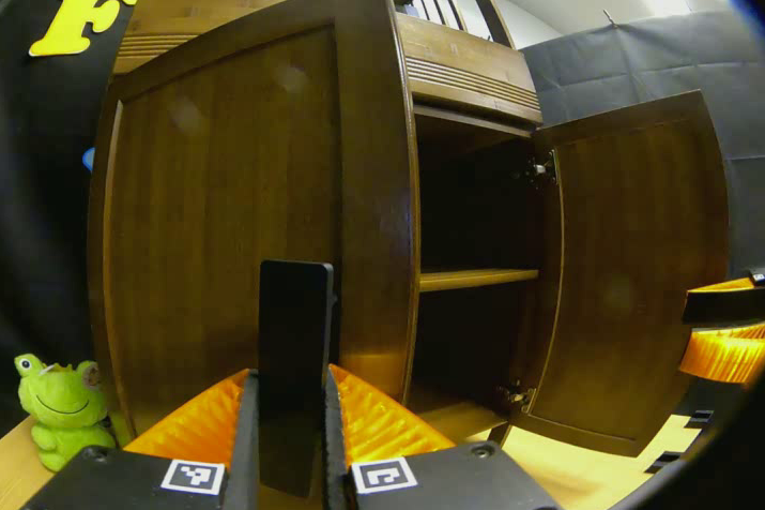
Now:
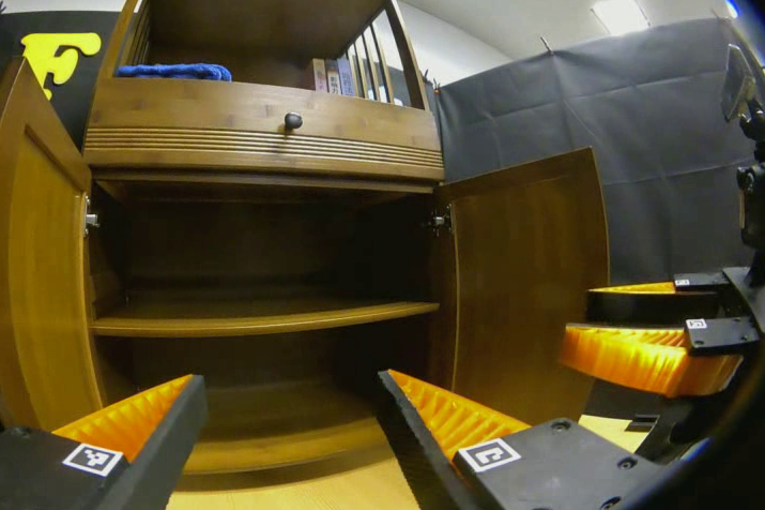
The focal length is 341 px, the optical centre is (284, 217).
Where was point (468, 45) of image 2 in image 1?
[523, 19]
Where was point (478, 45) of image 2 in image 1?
[533, 20]
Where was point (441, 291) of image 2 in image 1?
[541, 255]
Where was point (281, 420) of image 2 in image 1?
hidden
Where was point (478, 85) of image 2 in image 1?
[543, 53]
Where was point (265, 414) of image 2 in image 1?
hidden
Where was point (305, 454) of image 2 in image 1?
hidden
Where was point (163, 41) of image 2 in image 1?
out of view
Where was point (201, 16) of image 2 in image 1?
out of view
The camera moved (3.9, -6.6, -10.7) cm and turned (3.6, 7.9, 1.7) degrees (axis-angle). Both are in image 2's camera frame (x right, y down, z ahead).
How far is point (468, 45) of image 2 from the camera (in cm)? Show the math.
Match in image 1: (523, 19)
Lens distortion: too large to triangulate
Depth by eye ≈ 196.3 cm
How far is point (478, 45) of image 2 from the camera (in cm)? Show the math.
Match in image 1: (533, 20)
Lens distortion: too large to triangulate
Depth by eye ≈ 202.1 cm
